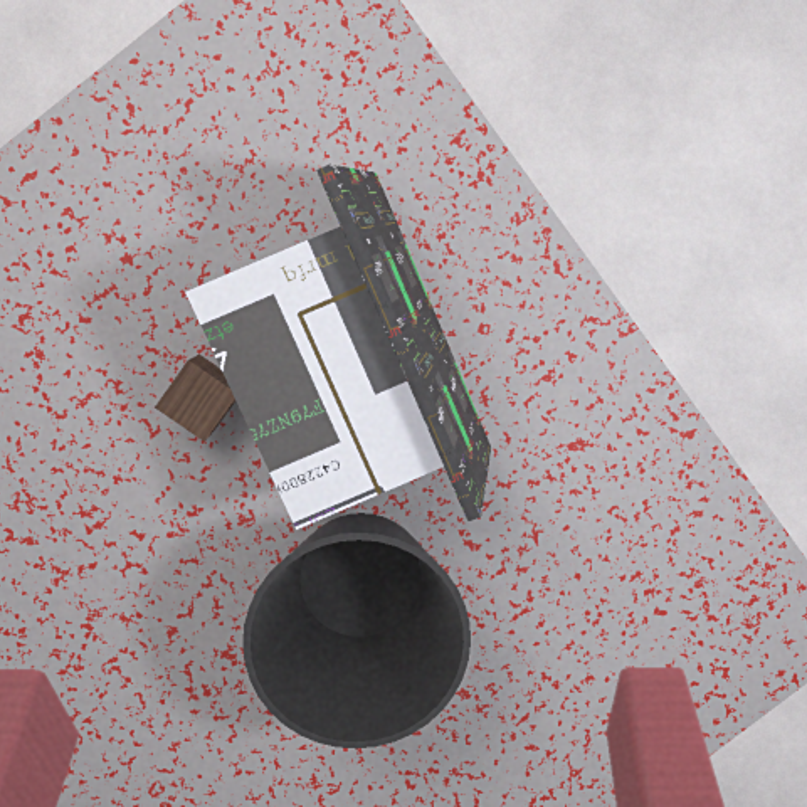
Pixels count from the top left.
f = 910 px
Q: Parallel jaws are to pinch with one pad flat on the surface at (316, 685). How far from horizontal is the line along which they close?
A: Approximately 10 deg
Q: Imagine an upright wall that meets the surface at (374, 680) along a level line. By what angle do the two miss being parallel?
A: Approximately 10 deg
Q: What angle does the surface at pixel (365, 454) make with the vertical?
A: Approximately 90 deg
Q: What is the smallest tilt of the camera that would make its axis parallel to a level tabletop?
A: Approximately 81 deg
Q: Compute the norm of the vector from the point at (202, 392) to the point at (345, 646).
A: Approximately 13.9 cm
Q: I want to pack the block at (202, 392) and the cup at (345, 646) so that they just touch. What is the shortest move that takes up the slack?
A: Approximately 6.2 cm
